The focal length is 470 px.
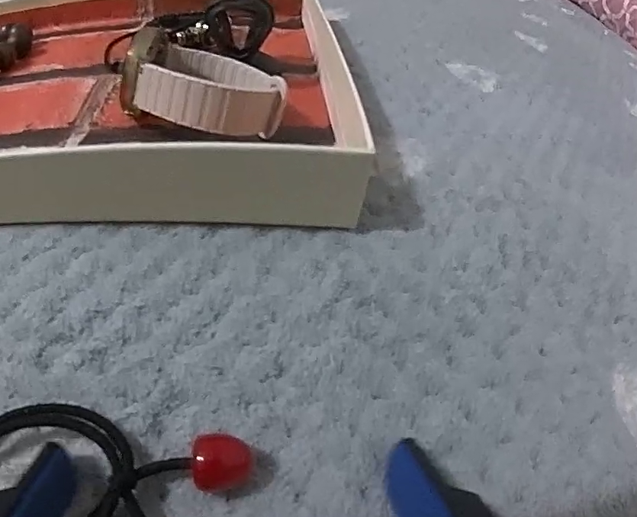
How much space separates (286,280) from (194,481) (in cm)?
7.2

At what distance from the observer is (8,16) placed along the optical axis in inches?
11.10

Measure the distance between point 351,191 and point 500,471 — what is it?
101 millimetres

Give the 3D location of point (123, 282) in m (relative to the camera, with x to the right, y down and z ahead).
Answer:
(-0.063, 0.007, 0.143)

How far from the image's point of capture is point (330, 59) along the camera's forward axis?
225mm

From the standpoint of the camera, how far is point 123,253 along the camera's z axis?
151 mm

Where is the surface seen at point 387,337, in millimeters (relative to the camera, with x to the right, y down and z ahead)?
(22, 24, 143)

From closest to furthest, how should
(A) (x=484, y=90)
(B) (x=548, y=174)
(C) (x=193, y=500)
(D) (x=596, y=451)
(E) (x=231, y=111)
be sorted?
1. (C) (x=193, y=500)
2. (D) (x=596, y=451)
3. (E) (x=231, y=111)
4. (B) (x=548, y=174)
5. (A) (x=484, y=90)

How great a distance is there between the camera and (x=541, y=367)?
142 mm

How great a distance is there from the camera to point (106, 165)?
0.459 feet

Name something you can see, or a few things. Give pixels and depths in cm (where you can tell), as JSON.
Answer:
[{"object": "cream tray", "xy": [74, 197], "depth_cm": 14.8}, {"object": "pink-strapped watch", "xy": [204, 82]}]

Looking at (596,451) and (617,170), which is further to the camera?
(617,170)

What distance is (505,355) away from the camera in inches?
5.64

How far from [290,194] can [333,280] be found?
3.2 centimetres

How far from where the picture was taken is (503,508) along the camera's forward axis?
109 mm

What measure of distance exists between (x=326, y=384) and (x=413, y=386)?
1.02 inches

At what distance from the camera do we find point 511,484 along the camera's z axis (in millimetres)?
114

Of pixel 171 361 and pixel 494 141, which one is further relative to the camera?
pixel 494 141
